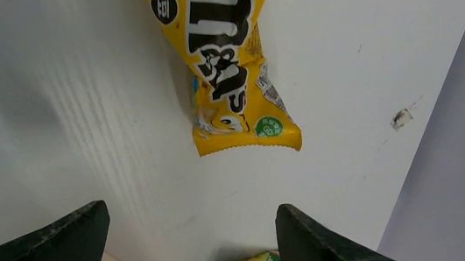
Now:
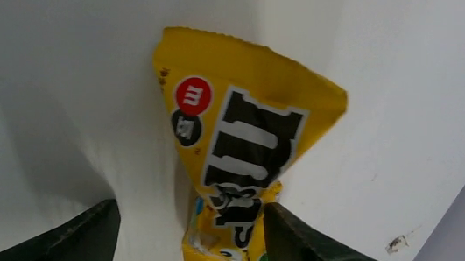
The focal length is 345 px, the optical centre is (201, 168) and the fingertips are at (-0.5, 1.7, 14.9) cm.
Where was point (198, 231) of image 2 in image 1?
[199, 107]
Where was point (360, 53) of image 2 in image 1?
out of view
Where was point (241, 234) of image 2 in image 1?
[234, 100]
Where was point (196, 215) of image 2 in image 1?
[194, 93]
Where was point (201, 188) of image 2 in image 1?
[189, 58]
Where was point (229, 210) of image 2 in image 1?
[221, 83]
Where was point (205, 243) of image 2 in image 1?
[207, 116]
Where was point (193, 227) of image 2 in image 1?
[195, 105]
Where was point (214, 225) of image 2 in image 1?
[212, 100]
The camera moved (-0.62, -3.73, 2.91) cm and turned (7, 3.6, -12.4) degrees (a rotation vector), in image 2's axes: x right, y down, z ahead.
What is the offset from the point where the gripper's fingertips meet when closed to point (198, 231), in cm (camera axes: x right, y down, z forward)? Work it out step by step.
In image 1: (199, 107)
Lens distortion: small
With the camera's turn undone = (199, 107) rotated by (-7, -3.6, 12.4) degrees = (186, 148)
Parallax in y = 148 - 231 = -83 px
Pixels from centre = 148 - 168 = -20 px
Depth = (focal length * move down - pixels from centre * move ahead) / parallax = (345 * (-3.73) - (-20) * 2.91) / (-83) = (-1286.85 - (-58.2)) / (-83) = -1228.65 / (-83) = 14.8 cm
Right of the camera = (x - centre x) * depth / focal length = (198 - 201) * 14.8 / 345 = -0.1 cm
Down from the camera = (y - centre y) * depth / focal length = (231 - 168) * 14.8 / 345 = 2.7 cm
Offset = (right, down, depth) - fingertips = (-0.1, 2.7, 14.8) - (-0.5, 1.7, 14.9) = (0.4, 1.0, -0.1) cm
Would the fingertips close on that exact spot? yes
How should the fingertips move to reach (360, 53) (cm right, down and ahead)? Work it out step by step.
In image 1: out of view, so can't triangulate
Depth ~ 16.1 cm
Right of the camera = (x - centre x) * depth / focal length = (360 - 201) * 16.1 / 345 = 7.4 cm
Down from the camera = (y - centre y) * depth / focal length = (53 - 168) * 16.1 / 345 = -5.4 cm
Offset = (right, down, depth) - fingertips = (7.4, -5.4, 16.1) - (-0.5, 1.7, 14.9) = (7.9, -7.1, 1.2) cm
Would the fingertips close on that exact spot? no
